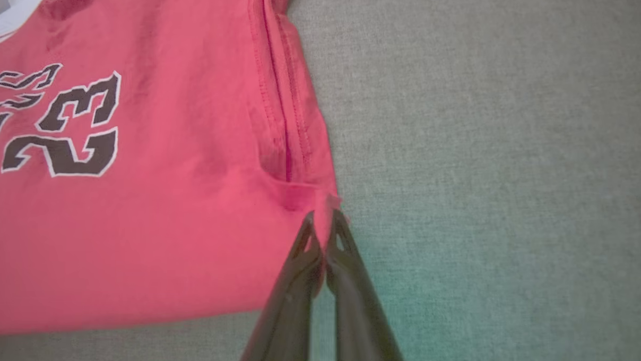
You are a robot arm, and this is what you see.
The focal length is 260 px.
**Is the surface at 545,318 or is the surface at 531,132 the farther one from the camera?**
the surface at 531,132

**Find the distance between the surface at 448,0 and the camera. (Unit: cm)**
approximately 18.0 centimetres

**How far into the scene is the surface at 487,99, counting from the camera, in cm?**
approximately 15.2 centimetres

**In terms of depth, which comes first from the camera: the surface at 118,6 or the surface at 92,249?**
the surface at 92,249

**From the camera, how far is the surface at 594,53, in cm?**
approximately 15.4 centimetres

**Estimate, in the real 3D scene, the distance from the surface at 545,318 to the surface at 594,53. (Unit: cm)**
approximately 15.8 centimetres

